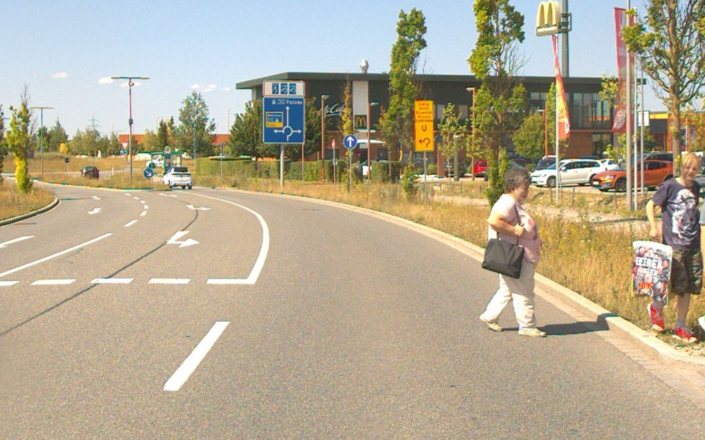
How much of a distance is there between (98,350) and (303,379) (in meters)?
1.95

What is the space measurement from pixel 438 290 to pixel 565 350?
12.8 ft

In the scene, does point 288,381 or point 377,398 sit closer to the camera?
point 377,398

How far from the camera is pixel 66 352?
8380mm

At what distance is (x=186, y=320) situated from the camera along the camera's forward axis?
395 inches

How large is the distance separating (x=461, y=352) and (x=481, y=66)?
15.4 meters

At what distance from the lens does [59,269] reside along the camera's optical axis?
1500 cm

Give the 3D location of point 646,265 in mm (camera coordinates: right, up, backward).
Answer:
(2622, -383, -9370)

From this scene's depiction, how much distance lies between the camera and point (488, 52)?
2325 centimetres

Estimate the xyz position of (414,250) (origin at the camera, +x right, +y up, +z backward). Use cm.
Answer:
(112, -52, -1883)

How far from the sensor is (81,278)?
13.7 meters

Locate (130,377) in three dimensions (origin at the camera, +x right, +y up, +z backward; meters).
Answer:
(-1.60, -1.08, -7.44)

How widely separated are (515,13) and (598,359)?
16453 mm

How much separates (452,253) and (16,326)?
9938 mm

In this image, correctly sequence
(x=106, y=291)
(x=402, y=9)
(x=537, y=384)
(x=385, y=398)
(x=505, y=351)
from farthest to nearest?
(x=402, y=9) → (x=106, y=291) → (x=505, y=351) → (x=537, y=384) → (x=385, y=398)

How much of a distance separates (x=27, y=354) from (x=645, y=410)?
188 inches

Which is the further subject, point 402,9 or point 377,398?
point 402,9

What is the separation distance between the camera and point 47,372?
7531 mm

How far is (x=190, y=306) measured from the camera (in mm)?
11176

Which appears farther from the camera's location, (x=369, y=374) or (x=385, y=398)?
(x=369, y=374)

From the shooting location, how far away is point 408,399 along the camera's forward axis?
22.3ft

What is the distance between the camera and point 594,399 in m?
6.99

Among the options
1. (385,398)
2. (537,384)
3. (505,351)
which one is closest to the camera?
(385,398)
